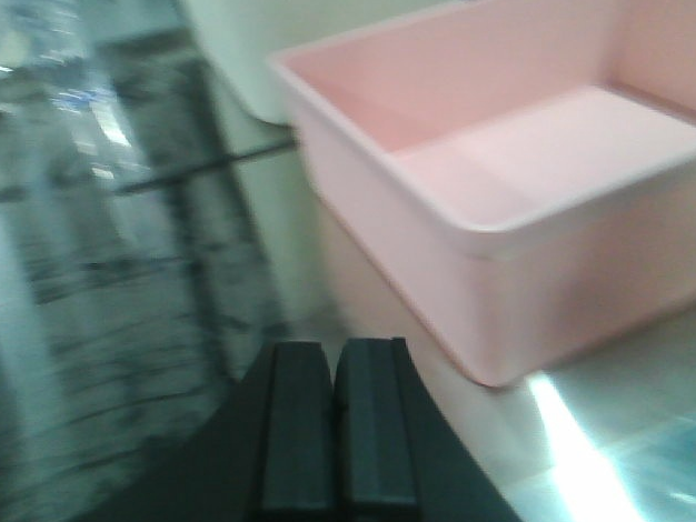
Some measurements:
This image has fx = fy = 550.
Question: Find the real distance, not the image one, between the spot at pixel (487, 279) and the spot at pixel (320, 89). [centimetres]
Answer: 22.7 centimetres.

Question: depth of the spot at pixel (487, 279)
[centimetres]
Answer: 21.2 centimetres.

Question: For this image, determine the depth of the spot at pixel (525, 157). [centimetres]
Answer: 39.3 centimetres.

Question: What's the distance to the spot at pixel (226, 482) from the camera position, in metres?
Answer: 0.072 metres.

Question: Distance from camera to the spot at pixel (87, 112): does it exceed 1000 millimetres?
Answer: No.

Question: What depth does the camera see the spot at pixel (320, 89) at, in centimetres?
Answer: 38.4 centimetres.

